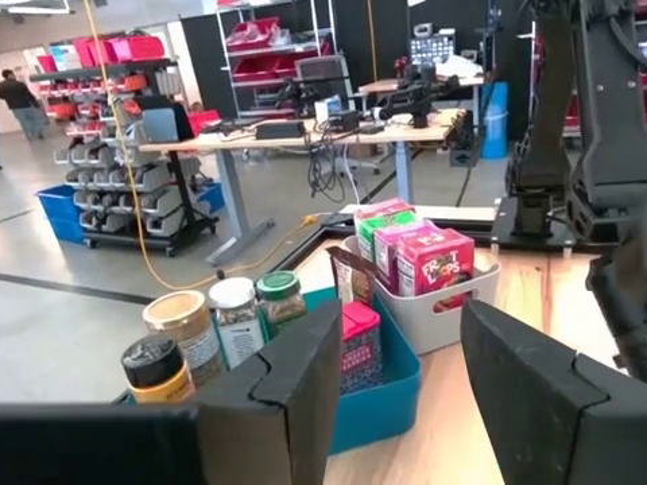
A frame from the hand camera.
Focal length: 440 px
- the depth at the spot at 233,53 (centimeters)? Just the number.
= 484.8
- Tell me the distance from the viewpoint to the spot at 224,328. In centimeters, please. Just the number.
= 45.8
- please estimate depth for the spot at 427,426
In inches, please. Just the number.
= 15.3
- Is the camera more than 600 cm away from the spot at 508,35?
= No
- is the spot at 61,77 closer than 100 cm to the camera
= No
